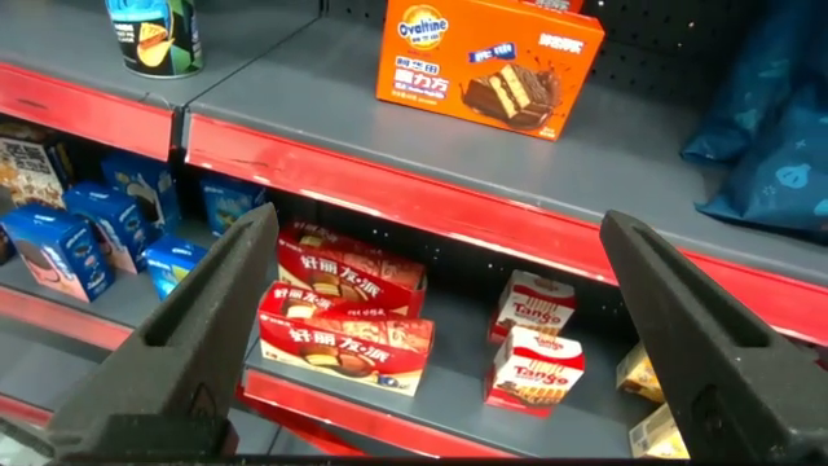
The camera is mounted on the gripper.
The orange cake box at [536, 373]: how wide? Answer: 113 mm
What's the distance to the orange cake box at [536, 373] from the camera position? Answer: 573 mm
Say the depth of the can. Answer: 331 mm
